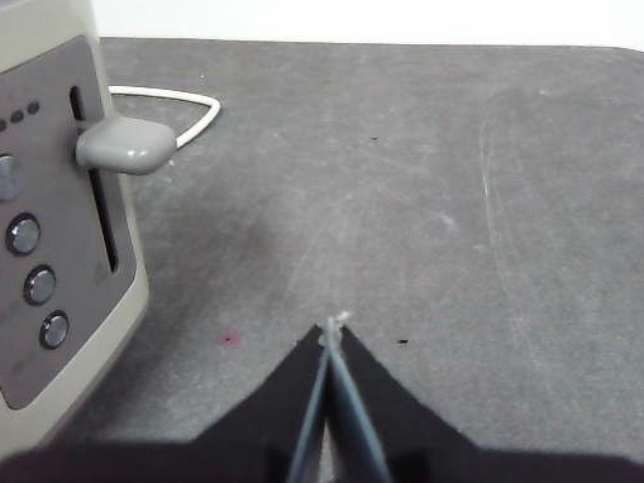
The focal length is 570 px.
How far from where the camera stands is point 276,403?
9.2 cm

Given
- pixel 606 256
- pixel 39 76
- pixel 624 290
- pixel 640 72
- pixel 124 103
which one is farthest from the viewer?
pixel 640 72

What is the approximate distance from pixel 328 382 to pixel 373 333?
0.185m

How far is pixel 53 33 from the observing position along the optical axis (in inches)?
7.19

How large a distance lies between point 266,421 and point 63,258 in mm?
146

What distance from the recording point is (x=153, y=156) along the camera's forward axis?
207mm

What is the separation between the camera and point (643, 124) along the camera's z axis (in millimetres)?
513

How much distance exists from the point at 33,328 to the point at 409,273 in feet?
0.669

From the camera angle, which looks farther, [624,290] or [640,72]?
[640,72]

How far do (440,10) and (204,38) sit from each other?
0.289 m

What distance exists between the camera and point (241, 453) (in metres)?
0.058

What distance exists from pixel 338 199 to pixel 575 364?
0.189 meters

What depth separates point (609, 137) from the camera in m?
0.489

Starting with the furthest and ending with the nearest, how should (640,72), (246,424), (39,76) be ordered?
1. (640,72)
2. (39,76)
3. (246,424)

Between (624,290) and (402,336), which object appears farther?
(624,290)

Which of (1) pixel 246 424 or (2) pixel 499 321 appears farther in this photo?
(2) pixel 499 321

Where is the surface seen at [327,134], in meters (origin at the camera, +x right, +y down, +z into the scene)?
(0.004, -0.092, 0.485)

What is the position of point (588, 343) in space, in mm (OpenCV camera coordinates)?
(137, 52, 292)

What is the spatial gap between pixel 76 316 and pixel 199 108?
0.342 meters

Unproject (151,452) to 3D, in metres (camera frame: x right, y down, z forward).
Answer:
(-0.017, 0.021, 0.058)

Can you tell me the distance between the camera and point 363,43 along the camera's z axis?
0.696 metres

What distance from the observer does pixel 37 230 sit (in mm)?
189

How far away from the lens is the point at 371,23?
2.257ft
